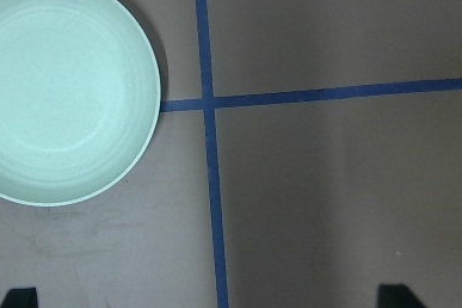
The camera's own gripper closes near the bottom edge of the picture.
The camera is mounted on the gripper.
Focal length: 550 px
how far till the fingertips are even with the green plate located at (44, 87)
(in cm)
34.1 centimetres
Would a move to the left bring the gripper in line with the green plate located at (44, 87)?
yes
